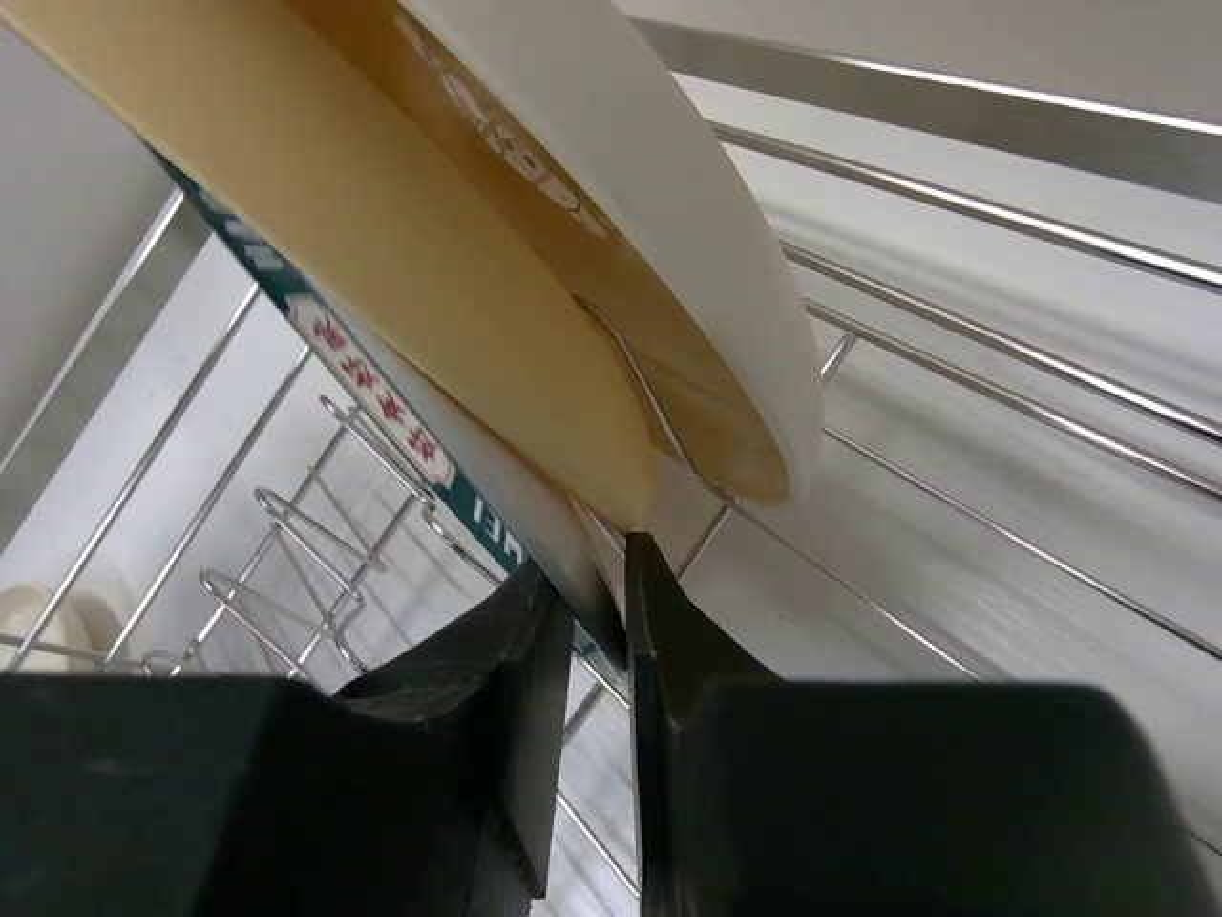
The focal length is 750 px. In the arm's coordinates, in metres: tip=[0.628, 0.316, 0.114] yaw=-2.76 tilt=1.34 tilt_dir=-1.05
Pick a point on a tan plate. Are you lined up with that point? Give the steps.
Tan plate: pixel (344, 172)
Spot straight below the gripper: (752, 623)
Gap right in the image ≈ 0.022 m, after correcting for the viewing angle (in raw pixels, the point is left of the landing spot)
Gap up in the image ≈ 0.015 m
Image right, in the arm's axes = (cos(yaw), sin(yaw)) = (cos(-2.76), sin(-2.76)) = (-0.928, -0.372)
Image up, in the arm's axes = (-sin(yaw), cos(yaw)) = (0.372, -0.928)
Move = gap right × image right + gap up × image up = 0.022 × (-0.928, -0.372) + 0.015 × (0.372, -0.928) = (-0.015, -0.022) m
New position = tip + move = (0.628, 0.316) + (-0.015, -0.022) = (0.613, 0.294) m
Length of the move = √((-0.015)² + (-0.022)²) = 0.027 m
Lined up (within 0.02 m)? 0.027 ≥ 0.02, so no
